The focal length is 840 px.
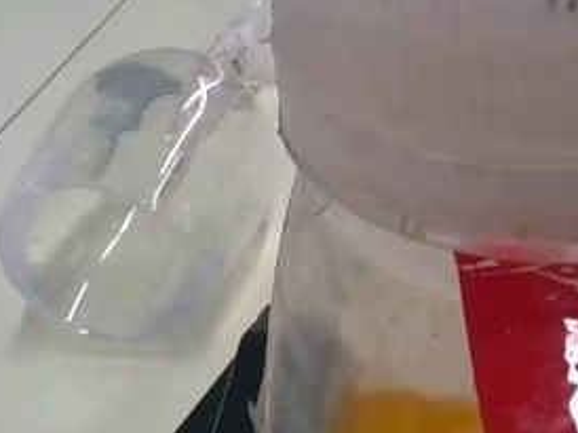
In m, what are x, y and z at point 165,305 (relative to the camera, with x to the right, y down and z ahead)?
(-0.038, 0.028, 0.274)

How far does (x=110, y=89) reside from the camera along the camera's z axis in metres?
0.273

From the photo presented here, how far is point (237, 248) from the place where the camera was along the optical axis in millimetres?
292

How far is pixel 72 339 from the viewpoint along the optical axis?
0.881ft

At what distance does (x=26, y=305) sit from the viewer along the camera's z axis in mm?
285

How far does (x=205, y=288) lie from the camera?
27.8 cm

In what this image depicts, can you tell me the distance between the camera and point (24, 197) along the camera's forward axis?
25.4 cm

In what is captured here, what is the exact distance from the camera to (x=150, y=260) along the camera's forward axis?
293 mm

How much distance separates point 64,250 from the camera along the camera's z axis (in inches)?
11.94

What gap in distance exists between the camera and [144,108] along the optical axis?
265 millimetres
